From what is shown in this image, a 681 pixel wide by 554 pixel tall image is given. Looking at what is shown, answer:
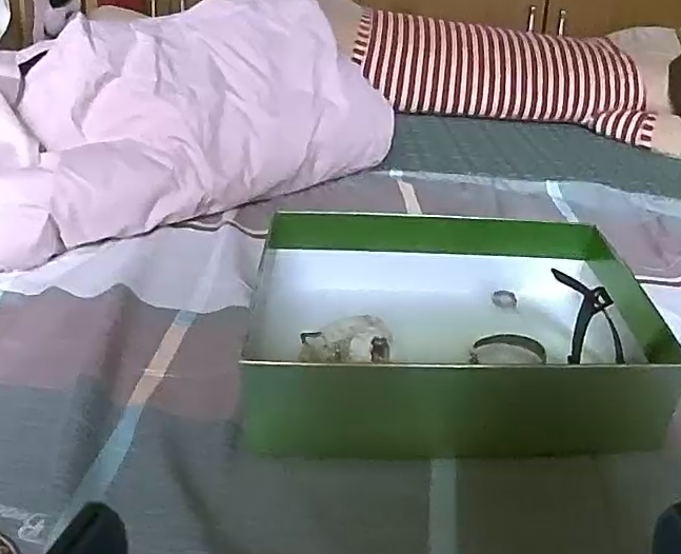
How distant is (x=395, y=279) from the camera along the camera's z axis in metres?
0.546

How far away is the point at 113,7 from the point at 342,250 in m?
0.726

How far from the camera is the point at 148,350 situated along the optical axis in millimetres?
471

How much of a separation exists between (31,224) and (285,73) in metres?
0.340

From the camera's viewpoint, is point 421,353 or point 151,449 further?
point 421,353

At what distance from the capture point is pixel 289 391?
35.6 centimetres

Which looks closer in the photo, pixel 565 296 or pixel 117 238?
pixel 565 296

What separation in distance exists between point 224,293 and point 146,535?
255 millimetres

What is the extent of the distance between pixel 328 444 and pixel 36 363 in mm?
236

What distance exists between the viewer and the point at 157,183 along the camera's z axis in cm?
61.1

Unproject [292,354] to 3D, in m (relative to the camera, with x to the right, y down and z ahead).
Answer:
(-0.035, 0.056, 0.467)

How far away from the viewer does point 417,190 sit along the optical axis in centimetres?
75.5

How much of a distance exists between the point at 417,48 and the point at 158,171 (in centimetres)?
58.6

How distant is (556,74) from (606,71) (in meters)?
0.095

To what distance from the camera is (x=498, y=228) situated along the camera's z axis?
52.9 cm

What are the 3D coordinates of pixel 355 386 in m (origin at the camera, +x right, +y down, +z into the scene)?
(0.008, 0.060, 0.354)

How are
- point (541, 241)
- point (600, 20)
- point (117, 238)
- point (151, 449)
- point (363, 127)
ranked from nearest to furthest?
point (151, 449), point (541, 241), point (117, 238), point (363, 127), point (600, 20)

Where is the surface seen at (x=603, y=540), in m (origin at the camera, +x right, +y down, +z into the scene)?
(0.148, 0.149, 0.324)

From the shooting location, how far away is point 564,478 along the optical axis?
368 mm

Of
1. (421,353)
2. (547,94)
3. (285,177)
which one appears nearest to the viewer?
(421,353)

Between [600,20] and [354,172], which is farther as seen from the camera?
[600,20]

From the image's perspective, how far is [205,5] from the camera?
0.771 meters

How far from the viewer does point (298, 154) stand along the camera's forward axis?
2.304 ft
